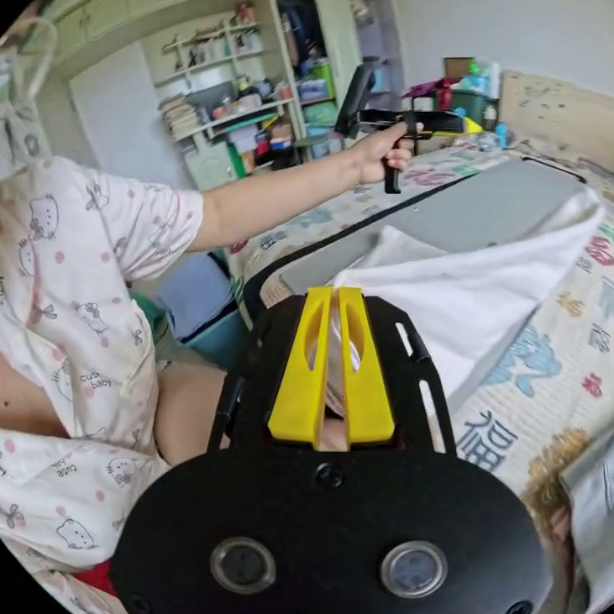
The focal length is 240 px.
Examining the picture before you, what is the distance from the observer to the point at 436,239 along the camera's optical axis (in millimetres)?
669

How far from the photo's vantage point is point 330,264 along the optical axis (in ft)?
2.362

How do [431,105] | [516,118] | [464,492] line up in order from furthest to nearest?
[431,105] > [516,118] > [464,492]

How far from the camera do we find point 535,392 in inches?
12.63

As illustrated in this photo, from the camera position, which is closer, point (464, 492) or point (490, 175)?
point (464, 492)

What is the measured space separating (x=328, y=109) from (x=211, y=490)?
3.810m

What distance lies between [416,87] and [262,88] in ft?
6.421

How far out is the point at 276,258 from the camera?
33.20 inches

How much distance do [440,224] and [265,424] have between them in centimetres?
87.7

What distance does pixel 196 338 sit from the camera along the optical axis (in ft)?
3.560

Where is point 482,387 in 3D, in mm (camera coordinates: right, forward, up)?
(343, 373, -166)

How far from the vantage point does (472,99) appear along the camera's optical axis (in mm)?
1479

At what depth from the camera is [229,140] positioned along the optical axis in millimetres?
2657

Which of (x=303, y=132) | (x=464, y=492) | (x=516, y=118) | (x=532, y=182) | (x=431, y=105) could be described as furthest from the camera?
(x=303, y=132)

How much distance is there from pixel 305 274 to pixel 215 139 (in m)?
3.004

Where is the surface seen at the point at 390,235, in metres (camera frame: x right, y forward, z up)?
(0.269, 0.711, 0.231)

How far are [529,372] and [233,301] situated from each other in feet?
3.732

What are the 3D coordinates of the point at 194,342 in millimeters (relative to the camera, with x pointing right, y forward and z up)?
(-545, 1080, -171)

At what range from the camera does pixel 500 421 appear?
32.4 cm

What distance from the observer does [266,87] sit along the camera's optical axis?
7.522ft

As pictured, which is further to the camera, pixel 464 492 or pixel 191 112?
pixel 191 112

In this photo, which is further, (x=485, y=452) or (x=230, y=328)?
(x=230, y=328)

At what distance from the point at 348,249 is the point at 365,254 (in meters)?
0.069
